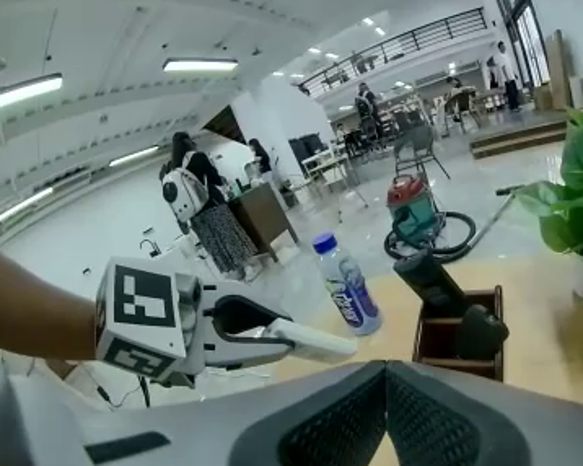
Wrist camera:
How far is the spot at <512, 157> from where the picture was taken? approx. 1979 millimetres
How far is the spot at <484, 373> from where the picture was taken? approx. 180 millimetres
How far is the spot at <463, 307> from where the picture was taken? approx. 228 millimetres
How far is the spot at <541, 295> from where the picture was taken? approx. 258 millimetres
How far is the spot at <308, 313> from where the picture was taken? approx. 1487 millimetres
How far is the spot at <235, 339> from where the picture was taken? approx. 255 millimetres
